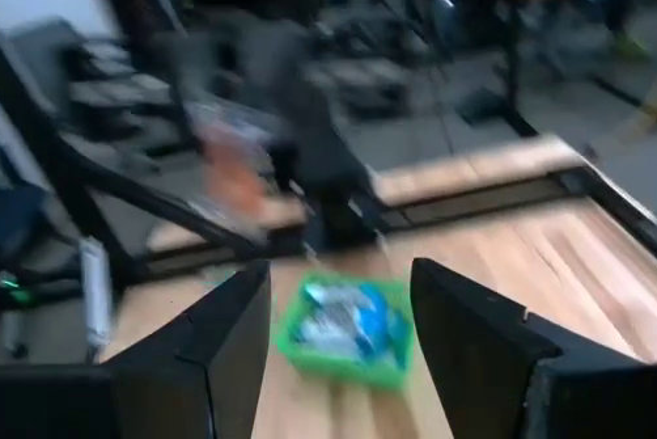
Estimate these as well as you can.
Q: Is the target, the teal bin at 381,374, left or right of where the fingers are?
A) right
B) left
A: A)
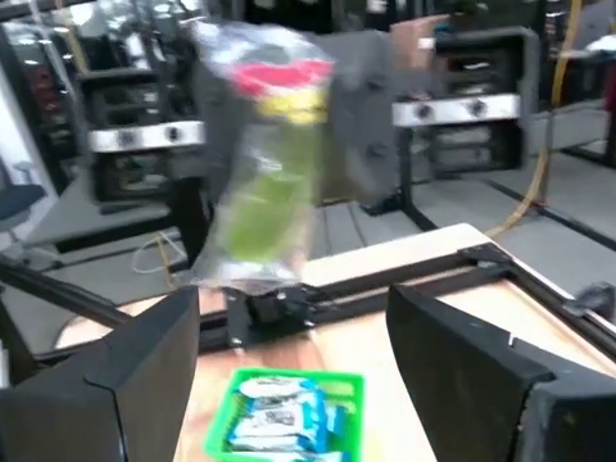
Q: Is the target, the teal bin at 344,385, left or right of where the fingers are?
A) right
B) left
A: A)
